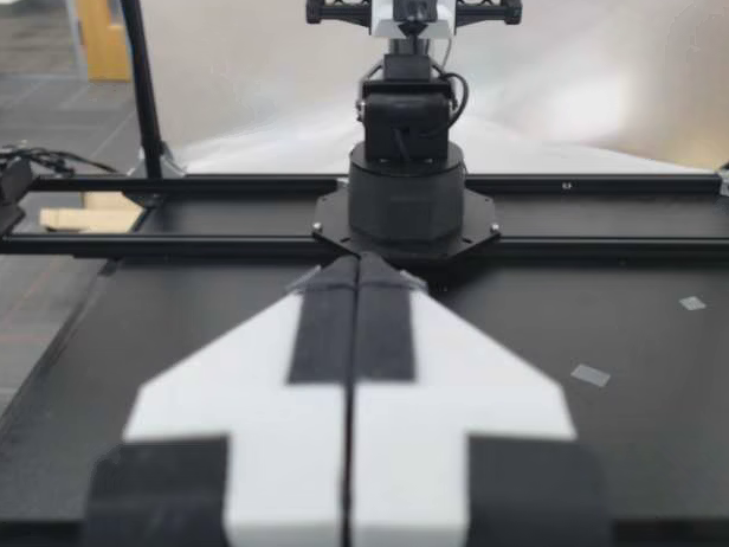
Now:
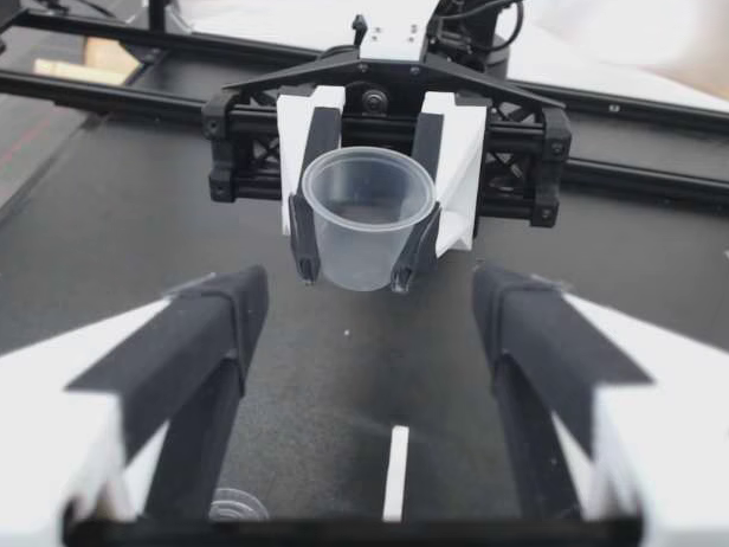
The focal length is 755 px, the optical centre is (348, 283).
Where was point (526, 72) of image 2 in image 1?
[483, 166]
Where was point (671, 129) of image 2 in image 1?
[621, 196]
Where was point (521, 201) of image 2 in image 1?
moved
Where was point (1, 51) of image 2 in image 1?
[22, 218]
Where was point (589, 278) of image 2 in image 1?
[561, 342]
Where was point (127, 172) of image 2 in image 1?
[146, 308]
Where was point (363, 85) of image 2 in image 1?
moved
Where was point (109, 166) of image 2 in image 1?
[130, 305]
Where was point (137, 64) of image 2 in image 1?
[141, 210]
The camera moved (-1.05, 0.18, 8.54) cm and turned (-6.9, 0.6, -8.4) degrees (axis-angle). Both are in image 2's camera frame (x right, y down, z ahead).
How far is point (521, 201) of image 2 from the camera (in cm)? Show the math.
Same point in image 1: it moved, so can't triangulate
Depth ≈ 32.3 cm
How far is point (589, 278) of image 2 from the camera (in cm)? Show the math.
Same point in image 1: (561, 342)
Lens distortion: small
Corrected for the turn = (561, 342) rotated by (6.9, -0.6, 8.4) degrees = (547, 281)
Parallax in x = 547 - 589 = -42 px
Pixels from centre = 547 - 348 = 199 px
Depth = (focal length · move right - pixels from centre · move ahead) / parallax = (755 · (-1.05) - 199 · 8.54) / (-42) = (-792.75 - 1699.46) / (-42) = -2492.21 / (-42) = 59.3 cm
